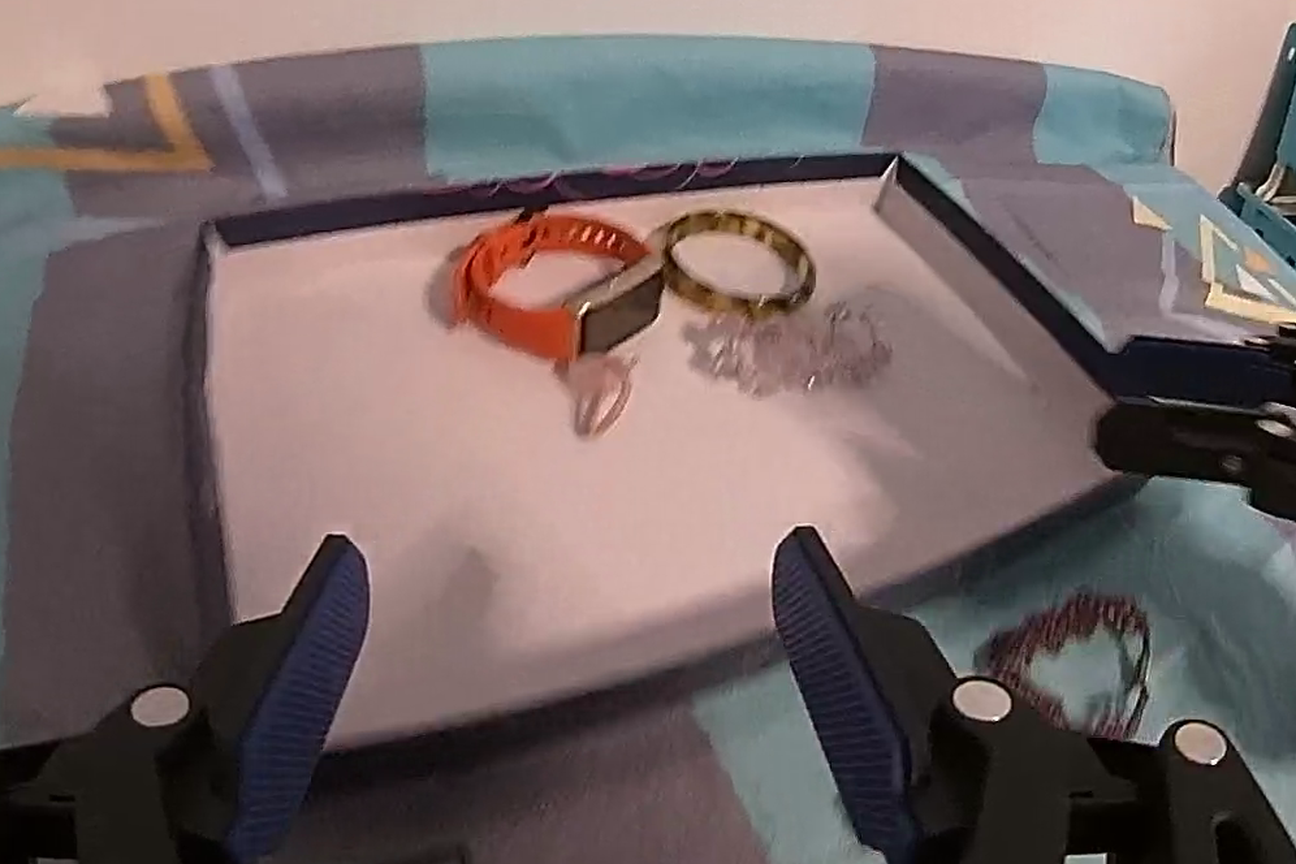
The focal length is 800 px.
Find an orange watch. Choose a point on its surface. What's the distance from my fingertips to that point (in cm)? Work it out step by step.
Where the fingertips would meet: pixel (566, 550), depth: about 13.1 cm
Orange watch: pixel (622, 303), depth: about 25.4 cm
Forward = object depth - fingertip depth = 25.4 - 13.1 = 12.3 cm
Right of the fingertips: about 1.8 cm
Down from the fingertips: about -4.7 cm
Distance = sqrt(forward^2 + right^2 + down^2) = sqrt(12.3^2 + 1.8^2 + (-4.7)^2) = 13.3 cm
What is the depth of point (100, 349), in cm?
23.8
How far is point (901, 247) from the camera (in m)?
0.336
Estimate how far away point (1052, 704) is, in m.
0.176
